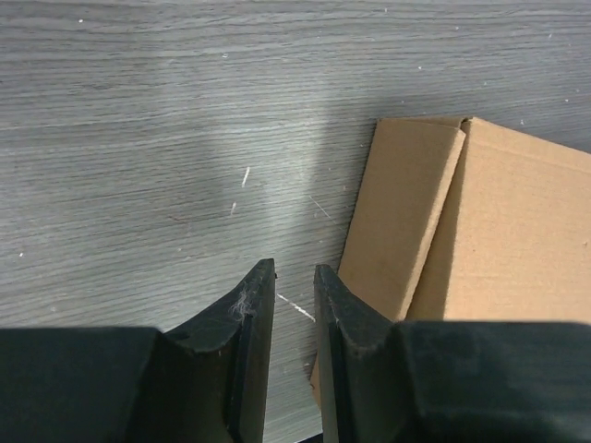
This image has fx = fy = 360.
Input: camera to the box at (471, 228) distance pls
Roughly is fine.
Output: 16 centimeters
Input: My fingers vs the box: how far apart, left to right? Roughly is fine.
Output: 8 centimeters right
